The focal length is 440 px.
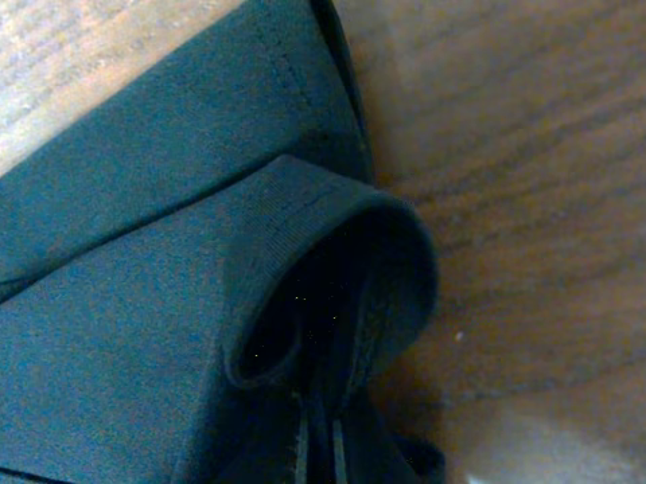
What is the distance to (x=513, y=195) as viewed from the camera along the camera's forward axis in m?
0.080

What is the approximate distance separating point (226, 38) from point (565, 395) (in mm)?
101

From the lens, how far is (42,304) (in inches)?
4.83

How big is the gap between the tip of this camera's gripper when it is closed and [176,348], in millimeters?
41

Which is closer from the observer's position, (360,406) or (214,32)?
(360,406)

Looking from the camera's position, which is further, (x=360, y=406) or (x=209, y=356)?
(x=209, y=356)

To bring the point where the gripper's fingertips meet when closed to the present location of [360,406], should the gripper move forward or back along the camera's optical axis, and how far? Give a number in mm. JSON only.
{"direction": "back", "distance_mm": 21}

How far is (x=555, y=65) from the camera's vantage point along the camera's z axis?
0.075 m

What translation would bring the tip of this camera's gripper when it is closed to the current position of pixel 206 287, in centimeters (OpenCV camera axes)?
(-2.8, -2.4, 1.1)

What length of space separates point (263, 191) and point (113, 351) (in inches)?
2.48

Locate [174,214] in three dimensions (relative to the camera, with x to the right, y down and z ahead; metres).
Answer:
(-0.036, -0.007, 0.106)

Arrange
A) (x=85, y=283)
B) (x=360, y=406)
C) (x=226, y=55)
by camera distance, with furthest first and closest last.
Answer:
1. (x=85, y=283)
2. (x=226, y=55)
3. (x=360, y=406)

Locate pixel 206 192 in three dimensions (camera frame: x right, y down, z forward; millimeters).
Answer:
(-27, -12, 103)

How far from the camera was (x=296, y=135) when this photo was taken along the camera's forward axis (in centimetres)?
9.4

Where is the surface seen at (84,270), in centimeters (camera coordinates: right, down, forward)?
(-6.4, 0.8, 11.7)

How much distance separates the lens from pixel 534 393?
0.083 m

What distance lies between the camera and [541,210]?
79mm

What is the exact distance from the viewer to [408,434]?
3.63 inches

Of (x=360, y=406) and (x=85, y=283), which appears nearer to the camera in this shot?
(x=360, y=406)

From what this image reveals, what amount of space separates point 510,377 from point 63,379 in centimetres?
11.8

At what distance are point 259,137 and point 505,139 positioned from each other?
5.1cm

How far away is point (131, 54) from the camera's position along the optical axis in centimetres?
10.6

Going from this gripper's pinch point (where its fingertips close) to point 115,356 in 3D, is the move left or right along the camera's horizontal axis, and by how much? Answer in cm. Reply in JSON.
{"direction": "left", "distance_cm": 5.6}

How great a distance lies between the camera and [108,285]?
4.53 inches

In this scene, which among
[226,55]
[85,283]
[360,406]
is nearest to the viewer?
[360,406]

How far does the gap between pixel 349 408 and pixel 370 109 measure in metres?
0.057
